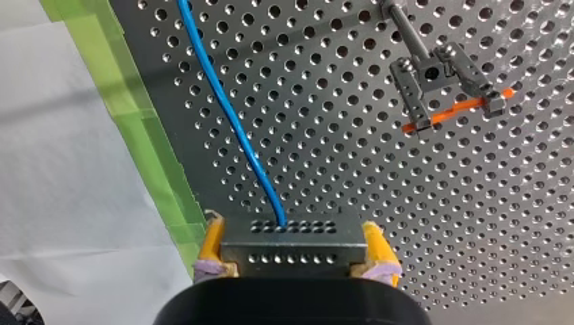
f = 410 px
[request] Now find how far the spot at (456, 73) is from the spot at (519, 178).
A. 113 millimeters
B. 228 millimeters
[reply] B. 228 millimeters
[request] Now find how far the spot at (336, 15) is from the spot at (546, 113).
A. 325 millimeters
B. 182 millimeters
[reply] B. 182 millimeters
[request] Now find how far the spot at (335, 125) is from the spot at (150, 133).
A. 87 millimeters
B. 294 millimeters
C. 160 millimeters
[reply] C. 160 millimeters
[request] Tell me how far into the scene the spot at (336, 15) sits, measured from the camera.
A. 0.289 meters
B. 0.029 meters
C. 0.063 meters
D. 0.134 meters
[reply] A. 0.289 meters
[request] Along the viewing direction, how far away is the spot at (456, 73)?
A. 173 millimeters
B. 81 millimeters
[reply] A. 173 millimeters
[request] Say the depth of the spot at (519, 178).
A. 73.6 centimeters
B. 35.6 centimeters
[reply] B. 35.6 centimeters
